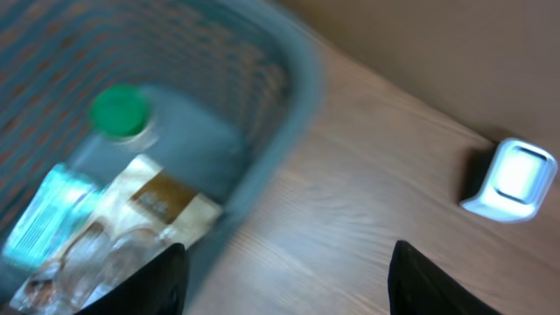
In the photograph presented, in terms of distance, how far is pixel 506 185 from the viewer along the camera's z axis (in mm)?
456

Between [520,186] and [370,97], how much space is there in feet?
0.935

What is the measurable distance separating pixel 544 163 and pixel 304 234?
0.406 meters

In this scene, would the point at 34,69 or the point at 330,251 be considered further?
the point at 330,251

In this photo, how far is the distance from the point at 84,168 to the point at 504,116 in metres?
0.684

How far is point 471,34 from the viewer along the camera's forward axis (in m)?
0.399

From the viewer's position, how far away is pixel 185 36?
11.67 inches

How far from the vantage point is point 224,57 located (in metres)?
0.291

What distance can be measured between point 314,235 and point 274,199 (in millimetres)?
90

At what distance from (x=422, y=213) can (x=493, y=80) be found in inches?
9.58

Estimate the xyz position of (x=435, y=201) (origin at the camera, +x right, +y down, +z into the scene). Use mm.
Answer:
(279, 78, 513)

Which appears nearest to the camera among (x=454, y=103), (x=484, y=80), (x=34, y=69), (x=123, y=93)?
(x=34, y=69)

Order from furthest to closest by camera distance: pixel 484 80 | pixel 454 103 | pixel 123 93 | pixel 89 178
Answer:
1. pixel 454 103
2. pixel 484 80
3. pixel 89 178
4. pixel 123 93

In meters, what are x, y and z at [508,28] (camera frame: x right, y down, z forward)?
(0.296, -0.169, 0.366)

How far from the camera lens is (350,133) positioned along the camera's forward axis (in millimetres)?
520

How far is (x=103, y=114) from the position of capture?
35.5 cm

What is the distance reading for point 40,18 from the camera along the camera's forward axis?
0.935 ft

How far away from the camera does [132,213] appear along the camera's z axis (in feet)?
1.289

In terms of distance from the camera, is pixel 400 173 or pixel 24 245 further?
pixel 400 173

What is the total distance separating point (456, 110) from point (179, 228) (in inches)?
20.78

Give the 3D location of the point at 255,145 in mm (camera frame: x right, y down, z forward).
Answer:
(-41, -20, 439)

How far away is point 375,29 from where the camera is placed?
0.484m

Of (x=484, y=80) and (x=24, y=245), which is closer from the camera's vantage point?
(x=24, y=245)
